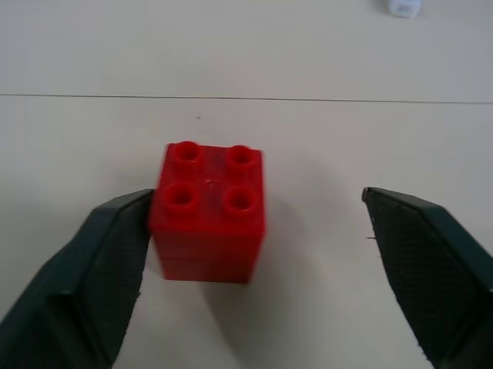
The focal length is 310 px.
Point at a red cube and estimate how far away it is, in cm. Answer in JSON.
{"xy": [208, 213], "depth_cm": 8.4}
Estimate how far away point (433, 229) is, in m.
0.07
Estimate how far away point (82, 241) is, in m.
0.06
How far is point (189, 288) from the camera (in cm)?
10.8
